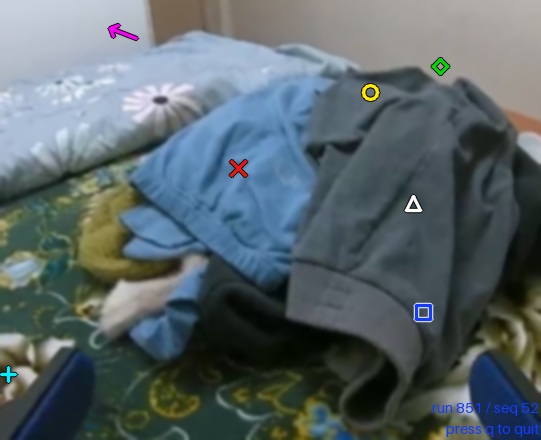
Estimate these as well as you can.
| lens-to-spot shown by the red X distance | 39.9 cm |
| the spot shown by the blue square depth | 27.0 cm |
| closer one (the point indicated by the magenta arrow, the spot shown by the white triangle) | the spot shown by the white triangle |
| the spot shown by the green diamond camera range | 198.7 cm |
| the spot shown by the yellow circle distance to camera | 42.5 cm |
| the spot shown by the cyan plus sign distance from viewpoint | 33.5 cm |
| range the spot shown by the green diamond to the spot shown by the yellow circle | 183.6 cm |
